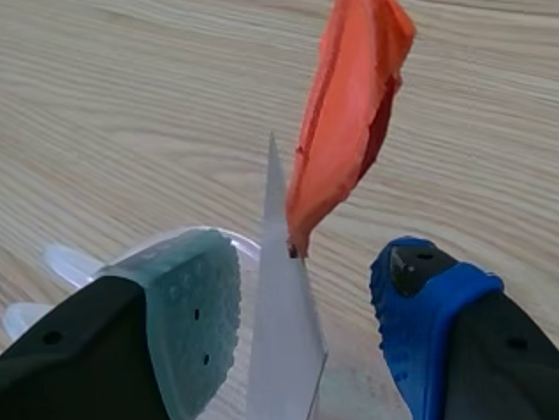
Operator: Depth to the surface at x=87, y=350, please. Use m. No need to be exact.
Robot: 0.09 m.
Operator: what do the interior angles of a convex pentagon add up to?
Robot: they add up to 540 degrees.
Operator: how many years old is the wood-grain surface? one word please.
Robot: unknown
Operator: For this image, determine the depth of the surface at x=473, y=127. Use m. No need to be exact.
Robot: 0.25 m.
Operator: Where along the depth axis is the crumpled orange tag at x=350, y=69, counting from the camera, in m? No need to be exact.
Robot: 0.08 m.
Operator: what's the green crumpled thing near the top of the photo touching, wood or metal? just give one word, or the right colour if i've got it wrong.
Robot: orange
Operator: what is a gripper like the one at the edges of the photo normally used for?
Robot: it's normally used for grabbing and holding objects so they can be moved.
